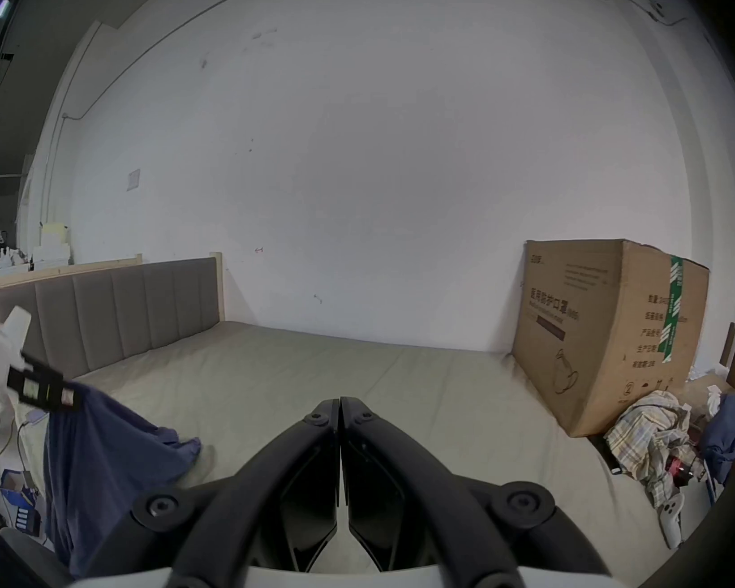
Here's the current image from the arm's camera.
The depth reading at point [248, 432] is 479 mm.
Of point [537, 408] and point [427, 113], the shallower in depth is point [537, 408].
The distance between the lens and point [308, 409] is 599 mm.
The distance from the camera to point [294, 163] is 1077 mm.
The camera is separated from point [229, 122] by 1092 mm.
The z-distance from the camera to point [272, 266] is 1183 mm.
